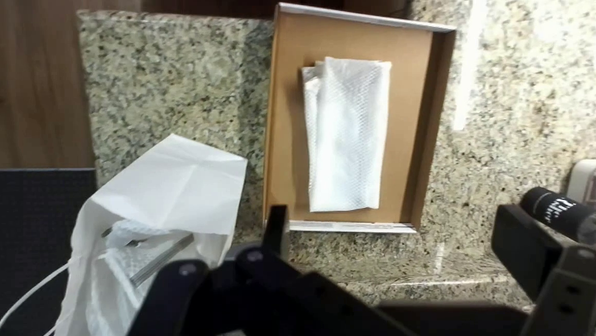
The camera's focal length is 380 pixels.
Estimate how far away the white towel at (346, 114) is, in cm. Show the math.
Real span: about 27.3 cm
Endpoints: (346, 59), (346, 210)
Apparent span = 210 - 59 = 151 px
Distance = focal length * real span / apparent span = 380 * 27.3 / 151 = 68.7 cm
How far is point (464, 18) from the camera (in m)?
0.717
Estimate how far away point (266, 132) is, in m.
0.675
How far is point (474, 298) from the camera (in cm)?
82.5
